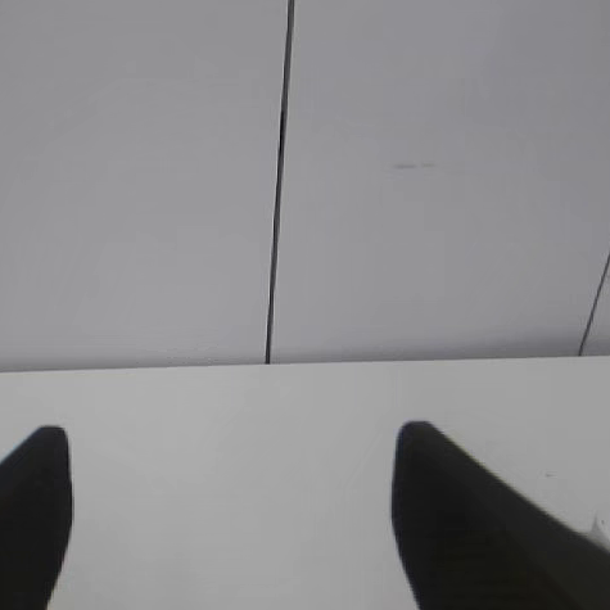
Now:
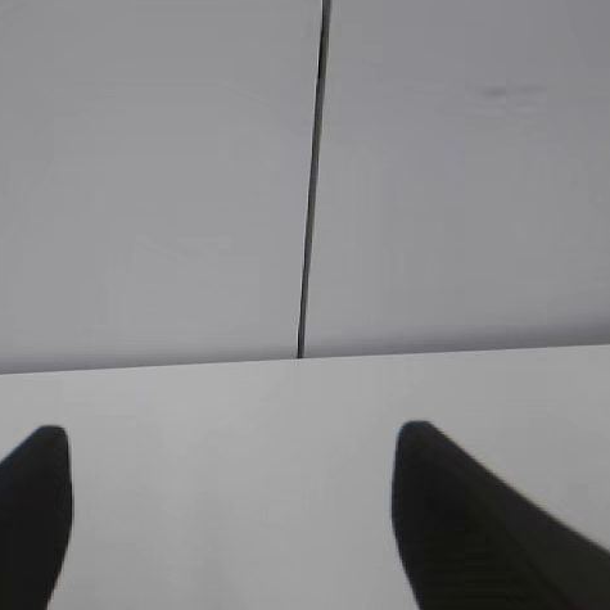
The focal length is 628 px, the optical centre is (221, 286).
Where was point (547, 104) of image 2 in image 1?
[558, 214]
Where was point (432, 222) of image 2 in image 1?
[469, 295]
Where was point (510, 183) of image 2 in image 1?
[531, 269]
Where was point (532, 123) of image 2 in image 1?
[546, 227]
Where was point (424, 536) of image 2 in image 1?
on the gripper
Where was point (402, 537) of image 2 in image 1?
on the gripper
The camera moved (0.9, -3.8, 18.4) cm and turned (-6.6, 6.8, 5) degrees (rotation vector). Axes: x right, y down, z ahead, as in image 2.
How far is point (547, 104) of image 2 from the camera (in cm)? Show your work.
Match in image 1: (558, 214)
Lens distortion: small
Corrected for the turn = (558, 214) rotated by (6.6, -6.8, -5) degrees = (463, 120)
Disparity in x = 463 - 547 = -84 px
Pixels from centre = 463 - 221 = 242 px
Depth = (focal length * move right - pixels from centre * move ahead) / disparity = (628 * 0.9 - 242 * 18.4) / (-84) = (565.2 - 4452.8) / (-84) = -3887.6 / (-84) = 46.3 cm
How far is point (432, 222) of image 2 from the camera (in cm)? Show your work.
Match in image 1: (469, 295)
Lens distortion: small
Corrected for the turn = (469, 295) rotated by (6.6, -6.8, -5) degrees = (384, 206)
Disparity in x = 384 - 432 = -48 px
Pixels from centre = 384 - 221 = 163 px
Depth = (focal length * move right - pixels from centre * move ahead) / disparity = (628 * 0.9 - 163 * 18.4) / (-48) = (565.2 - 2999.2) / (-48) = -2434 / (-48) = 50.7 cm
